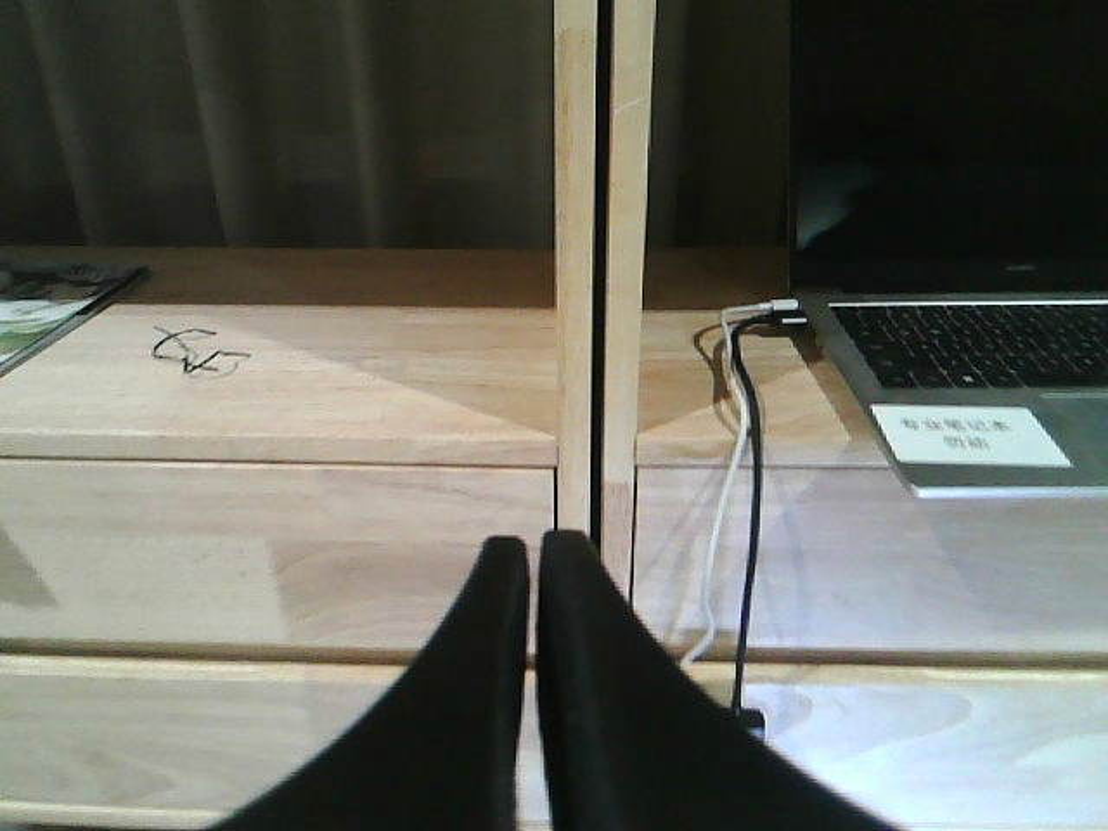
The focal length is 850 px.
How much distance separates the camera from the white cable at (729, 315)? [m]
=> 0.587
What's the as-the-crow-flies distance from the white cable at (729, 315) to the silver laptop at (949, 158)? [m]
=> 0.180
